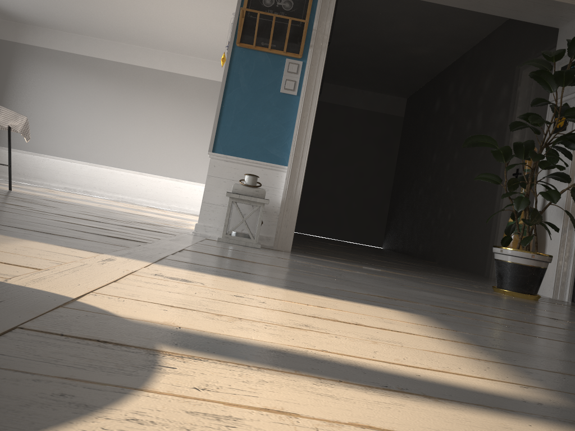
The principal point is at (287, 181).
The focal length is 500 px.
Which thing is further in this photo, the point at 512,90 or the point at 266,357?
the point at 512,90

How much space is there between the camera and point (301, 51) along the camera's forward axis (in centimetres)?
364

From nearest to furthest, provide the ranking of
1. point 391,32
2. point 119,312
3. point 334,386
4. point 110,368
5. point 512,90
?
point 110,368 → point 334,386 → point 119,312 → point 512,90 → point 391,32

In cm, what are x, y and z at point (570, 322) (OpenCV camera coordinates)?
(124, 62, 219)

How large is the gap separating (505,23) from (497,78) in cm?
70

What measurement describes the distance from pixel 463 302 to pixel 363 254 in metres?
3.04

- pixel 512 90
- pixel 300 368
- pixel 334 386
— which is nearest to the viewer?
pixel 334 386

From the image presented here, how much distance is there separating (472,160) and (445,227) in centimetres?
101

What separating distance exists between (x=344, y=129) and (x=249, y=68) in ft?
20.6

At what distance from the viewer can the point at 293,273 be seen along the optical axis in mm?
2134

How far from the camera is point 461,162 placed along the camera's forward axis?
21.2 feet

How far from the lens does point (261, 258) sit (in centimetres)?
253

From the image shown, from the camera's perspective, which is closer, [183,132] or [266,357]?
[266,357]

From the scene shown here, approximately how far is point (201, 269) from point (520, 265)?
88.5 inches

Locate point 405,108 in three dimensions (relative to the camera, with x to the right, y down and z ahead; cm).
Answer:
(234, -145, 987)

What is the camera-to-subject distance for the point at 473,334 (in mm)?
1376

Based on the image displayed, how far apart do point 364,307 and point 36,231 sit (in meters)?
1.31

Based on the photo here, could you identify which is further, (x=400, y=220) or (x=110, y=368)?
(x=400, y=220)

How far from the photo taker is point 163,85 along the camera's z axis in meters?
9.63

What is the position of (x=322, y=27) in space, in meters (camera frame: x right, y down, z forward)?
(0.25, -1.14, 3.67)

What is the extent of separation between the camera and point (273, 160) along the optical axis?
3.62 metres

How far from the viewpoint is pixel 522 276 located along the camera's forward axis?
3.10 metres

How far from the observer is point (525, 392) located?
0.86 metres
